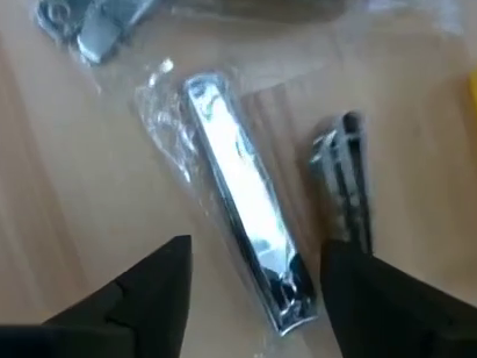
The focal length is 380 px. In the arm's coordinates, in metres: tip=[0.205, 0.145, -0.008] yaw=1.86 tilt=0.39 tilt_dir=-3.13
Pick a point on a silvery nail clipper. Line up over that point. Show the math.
Silvery nail clipper: at (241, 194)
Going straight down, the gripper lands at: (256, 248)
Gap right in the image ≈ -0.004 m
Gap up in the image ≈ 0.016 m
Image right, in the arm's axes = (cos(yaw), sin(yaw)) = (cos(1.86), sin(1.86)) = (-0.285, 0.958)
Image up, in the arm's axes = (-sin(yaw), cos(yaw)) = (-0.958, -0.285)
Move = gap right · image right + gap up · image up = -0.004 · (-0.285, 0.958) + 0.016 · (-0.958, -0.285) = (-0.014, -0.008) m
Goal = tip + move = (0.205, 0.145) + (-0.014, -0.008) = (0.191, 0.137) m
Distance to move = √((-0.014)² + (-0.008)²) = 0.016 m
Lined up to begin with (within 0.02 m)? 0.016 < 0.02, so yes
